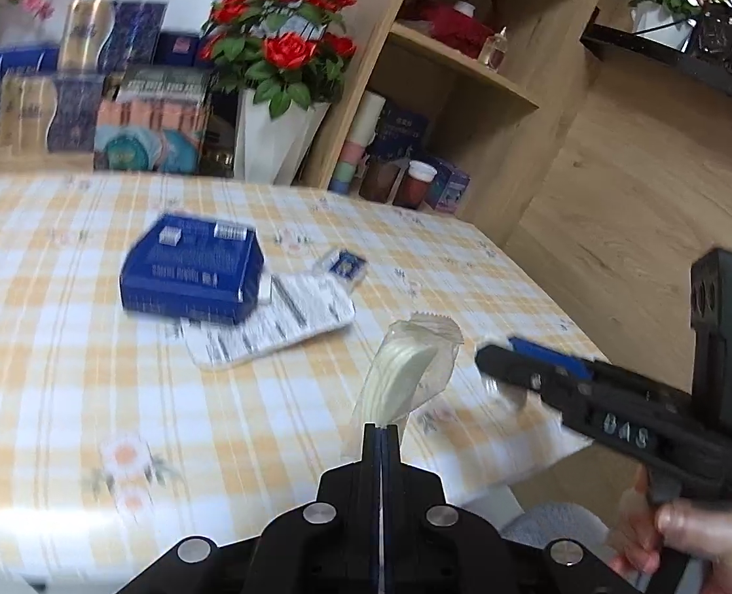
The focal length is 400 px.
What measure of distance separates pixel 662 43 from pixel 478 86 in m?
0.523

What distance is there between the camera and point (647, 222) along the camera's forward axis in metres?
0.683

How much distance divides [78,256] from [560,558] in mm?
494

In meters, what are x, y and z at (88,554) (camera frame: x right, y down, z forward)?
(-0.183, 0.160, 0.173)

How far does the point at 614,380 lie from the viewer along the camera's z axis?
208 millimetres

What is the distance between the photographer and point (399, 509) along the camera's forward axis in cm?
8.2

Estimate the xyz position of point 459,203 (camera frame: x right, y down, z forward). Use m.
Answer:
(0.243, -0.248, 1.023)

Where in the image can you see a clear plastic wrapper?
[404, 371]

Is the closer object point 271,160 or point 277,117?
point 277,117

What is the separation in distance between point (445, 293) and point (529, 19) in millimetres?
789

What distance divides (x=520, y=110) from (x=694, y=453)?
91.2 cm

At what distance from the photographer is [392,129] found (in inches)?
40.06

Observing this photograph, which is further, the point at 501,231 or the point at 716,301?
the point at 501,231

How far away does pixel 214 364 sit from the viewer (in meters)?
0.333

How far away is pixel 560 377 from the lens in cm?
17.3

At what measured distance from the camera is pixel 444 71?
100.4cm

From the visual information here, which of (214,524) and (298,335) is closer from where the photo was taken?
(214,524)

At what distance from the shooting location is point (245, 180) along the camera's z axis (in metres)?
0.734
